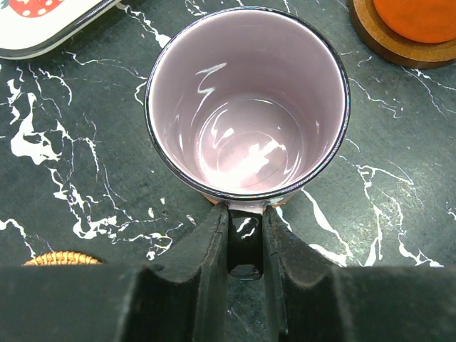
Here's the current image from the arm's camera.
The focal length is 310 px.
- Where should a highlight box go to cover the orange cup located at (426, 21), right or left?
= right
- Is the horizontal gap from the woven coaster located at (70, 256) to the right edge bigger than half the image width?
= yes
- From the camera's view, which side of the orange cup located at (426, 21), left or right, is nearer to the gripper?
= left
